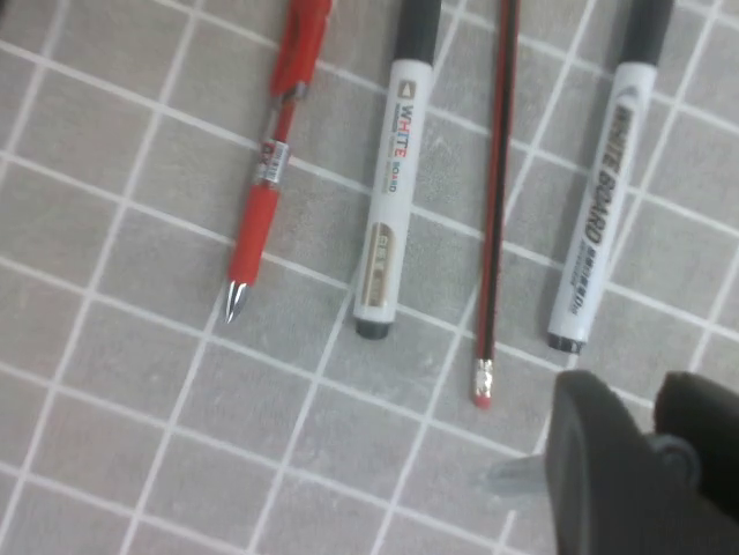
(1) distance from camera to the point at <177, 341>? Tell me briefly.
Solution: Depth: 28.4 cm.
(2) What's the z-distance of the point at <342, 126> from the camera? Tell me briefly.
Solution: Approximately 28.3 cm.
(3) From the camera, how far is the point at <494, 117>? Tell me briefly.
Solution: The point at <494, 117> sits about 28.4 cm away.
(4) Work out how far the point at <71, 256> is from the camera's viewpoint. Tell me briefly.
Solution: Looks like 28.1 cm.
